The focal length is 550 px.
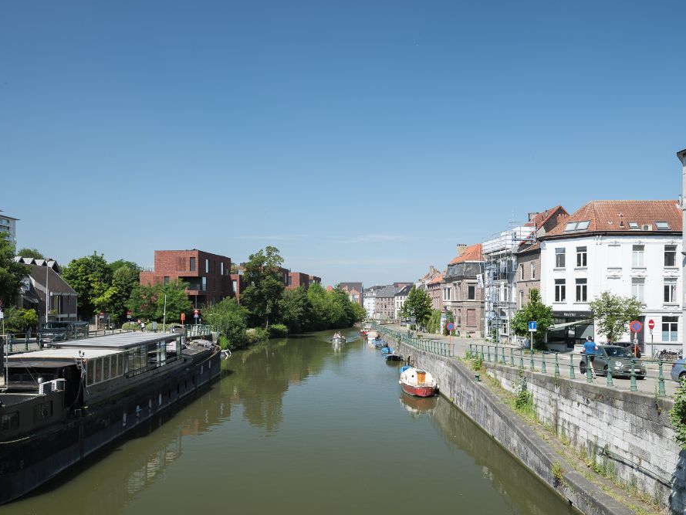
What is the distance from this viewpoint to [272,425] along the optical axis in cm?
2674

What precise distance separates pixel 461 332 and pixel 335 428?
35.8 metres

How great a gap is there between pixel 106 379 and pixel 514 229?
120 feet

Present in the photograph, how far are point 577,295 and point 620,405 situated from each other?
26.7 metres

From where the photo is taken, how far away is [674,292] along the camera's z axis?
123 ft

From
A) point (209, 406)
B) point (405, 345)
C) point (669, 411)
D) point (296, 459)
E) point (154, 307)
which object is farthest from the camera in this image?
point (154, 307)

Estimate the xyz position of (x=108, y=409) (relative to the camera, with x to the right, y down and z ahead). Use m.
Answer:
(-9.27, 6.00, 22.08)

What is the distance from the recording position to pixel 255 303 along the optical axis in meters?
78.4

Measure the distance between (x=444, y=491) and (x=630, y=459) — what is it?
242 inches

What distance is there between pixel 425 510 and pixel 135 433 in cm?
1429

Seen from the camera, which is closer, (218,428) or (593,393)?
(593,393)

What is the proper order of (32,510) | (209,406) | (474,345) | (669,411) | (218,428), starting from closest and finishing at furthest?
(669,411)
(32,510)
(218,428)
(209,406)
(474,345)

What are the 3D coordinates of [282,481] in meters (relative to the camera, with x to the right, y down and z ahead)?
(-2.04, 7.50, 18.72)

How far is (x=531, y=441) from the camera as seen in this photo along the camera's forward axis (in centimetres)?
1820

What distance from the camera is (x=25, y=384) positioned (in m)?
18.8

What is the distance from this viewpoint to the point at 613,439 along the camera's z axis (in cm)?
1468

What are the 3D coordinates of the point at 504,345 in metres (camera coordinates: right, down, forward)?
(13.17, 7.18, 44.98)

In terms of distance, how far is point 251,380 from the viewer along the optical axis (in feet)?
137

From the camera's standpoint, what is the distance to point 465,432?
2506cm

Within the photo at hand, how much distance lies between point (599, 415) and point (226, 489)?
11663 millimetres

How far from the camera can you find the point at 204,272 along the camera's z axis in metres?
71.6

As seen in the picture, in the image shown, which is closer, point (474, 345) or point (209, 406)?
point (209, 406)

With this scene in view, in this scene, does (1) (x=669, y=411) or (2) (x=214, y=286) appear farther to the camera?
(2) (x=214, y=286)
